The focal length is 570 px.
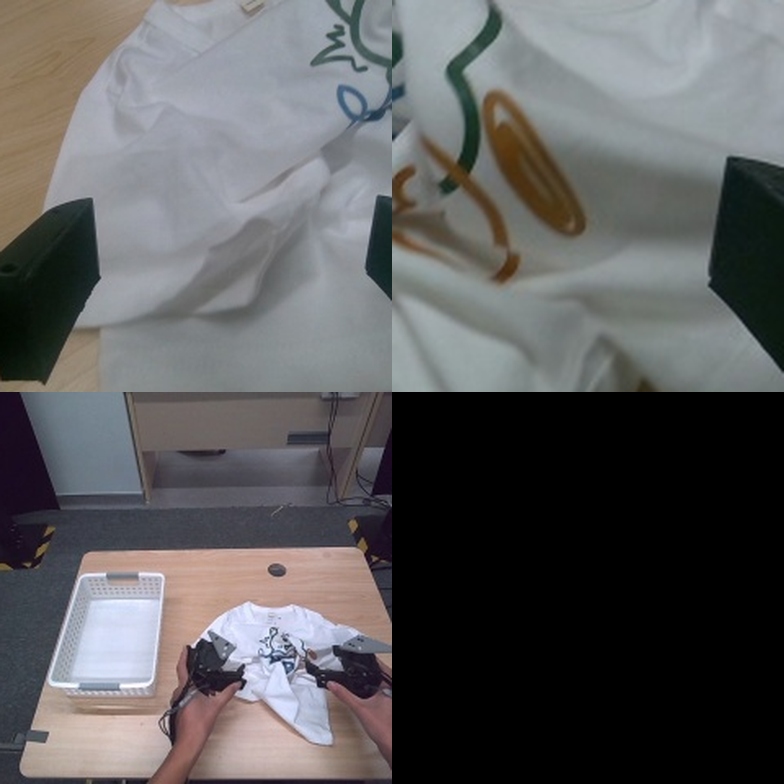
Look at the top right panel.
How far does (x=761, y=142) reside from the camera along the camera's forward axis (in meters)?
0.194

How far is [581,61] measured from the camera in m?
0.206

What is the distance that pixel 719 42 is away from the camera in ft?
0.712

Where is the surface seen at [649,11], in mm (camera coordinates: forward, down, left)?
(223, -71, -23)

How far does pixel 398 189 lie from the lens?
0.136 meters

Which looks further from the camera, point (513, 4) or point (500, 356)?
point (513, 4)

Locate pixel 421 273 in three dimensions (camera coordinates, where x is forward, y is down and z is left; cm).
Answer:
(13.8, 1.9, 4.1)

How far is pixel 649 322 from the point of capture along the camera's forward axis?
0.141 m

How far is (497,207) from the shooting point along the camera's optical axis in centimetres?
14.2

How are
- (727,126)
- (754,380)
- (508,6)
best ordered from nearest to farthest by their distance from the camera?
(754,380) → (727,126) → (508,6)

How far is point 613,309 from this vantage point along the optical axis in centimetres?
14.4

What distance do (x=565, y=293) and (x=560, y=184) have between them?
0.027 metres

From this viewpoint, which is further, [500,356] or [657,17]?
[657,17]

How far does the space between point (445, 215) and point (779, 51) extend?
14.1 centimetres

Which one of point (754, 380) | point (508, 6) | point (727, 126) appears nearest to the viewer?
point (754, 380)

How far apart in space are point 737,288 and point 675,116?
0.105m

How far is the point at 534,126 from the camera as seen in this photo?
131mm

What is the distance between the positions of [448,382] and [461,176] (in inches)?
2.02

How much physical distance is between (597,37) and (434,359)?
0.427ft

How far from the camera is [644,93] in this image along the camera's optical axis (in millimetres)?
200

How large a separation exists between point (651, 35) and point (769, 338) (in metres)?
0.147

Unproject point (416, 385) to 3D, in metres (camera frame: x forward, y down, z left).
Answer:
(0.140, 0.048, 0.043)

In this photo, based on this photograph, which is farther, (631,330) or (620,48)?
(620,48)
